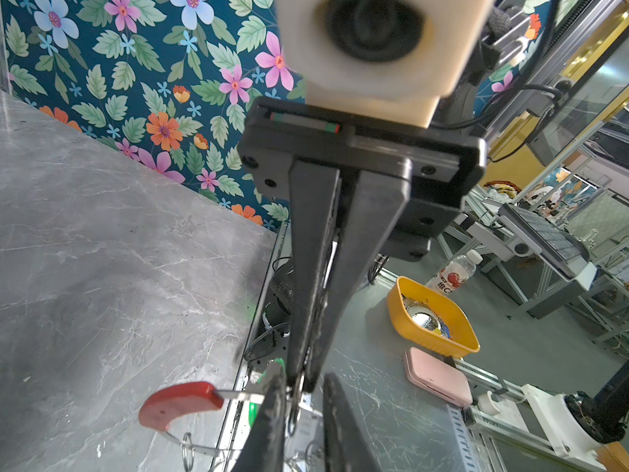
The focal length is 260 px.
How far off is the surface at (283, 104) from whoever took this picture? Give it in cm.
Answer: ~11.5 cm
Which has the lower depth value, the surface at (223, 298) or the surface at (274, 225)?
Answer: the surface at (223, 298)
Now find how far the surface at (223, 298) is from the surface at (612, 404). Give it in cm.
Answer: ~93.8 cm
Which one is farther, camera-wise: the surface at (563, 24) or the surface at (612, 404)?
Answer: the surface at (612, 404)
